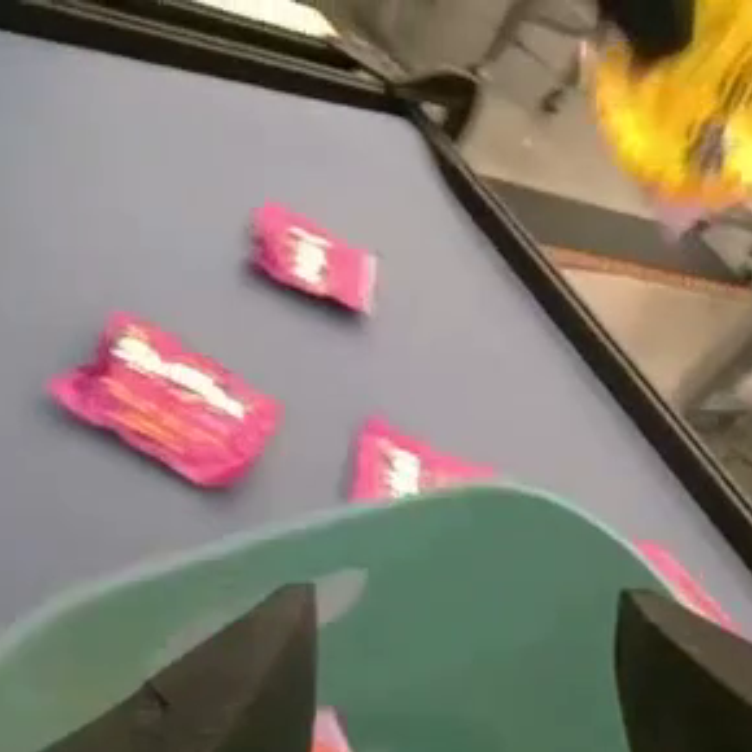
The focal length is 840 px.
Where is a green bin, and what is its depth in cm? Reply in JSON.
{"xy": [473, 574], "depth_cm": 23.1}
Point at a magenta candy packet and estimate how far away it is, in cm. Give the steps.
Position in the image: (322, 268)
Endpoints: (252, 229), (371, 294)
Size in the image = √((371 - 252)² + (294 - 229)²) = 136 px
True size ≈ 7.4 cm
Distance from the camera = focal length · true size / size in the image = 840 · 7.4 / 136 = 45.7 cm
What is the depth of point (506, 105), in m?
3.737
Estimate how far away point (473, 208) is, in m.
0.624
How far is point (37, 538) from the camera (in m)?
0.284
